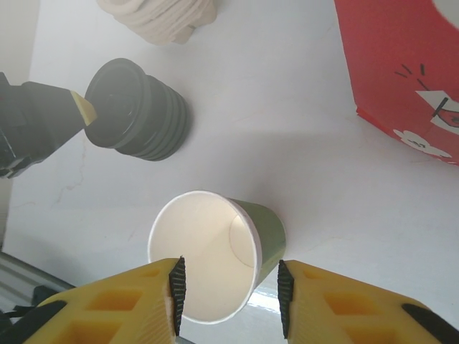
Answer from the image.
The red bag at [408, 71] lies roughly 10.2 cm from the fingertips.
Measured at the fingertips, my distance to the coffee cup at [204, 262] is 15.8 cm.
